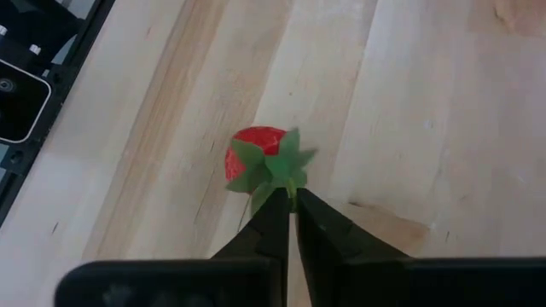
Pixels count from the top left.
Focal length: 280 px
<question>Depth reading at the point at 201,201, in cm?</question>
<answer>It's 14 centimetres away.</answer>
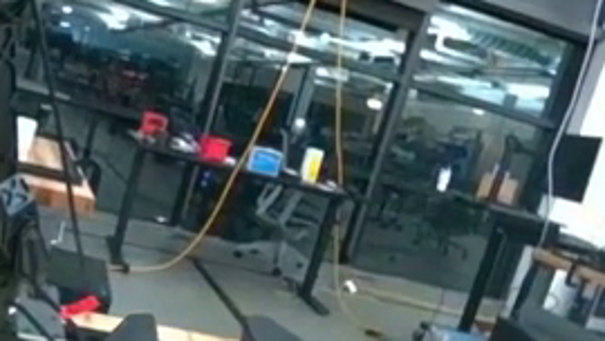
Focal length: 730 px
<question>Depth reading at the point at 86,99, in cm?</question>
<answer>It's 450 centimetres away.</answer>
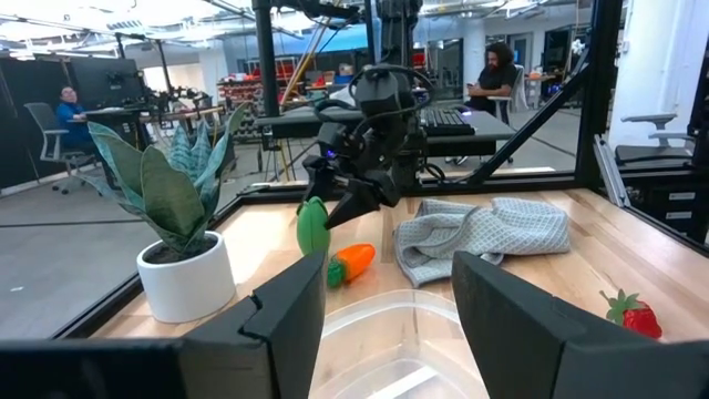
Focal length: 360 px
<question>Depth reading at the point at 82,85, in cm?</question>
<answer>It's 423 centimetres away.</answer>
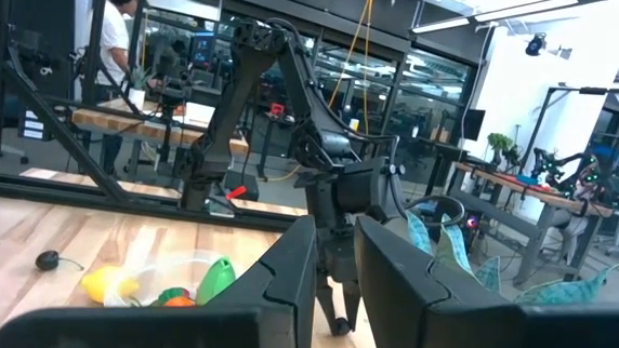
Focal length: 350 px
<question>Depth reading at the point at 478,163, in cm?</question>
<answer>It's 364 centimetres away.</answer>
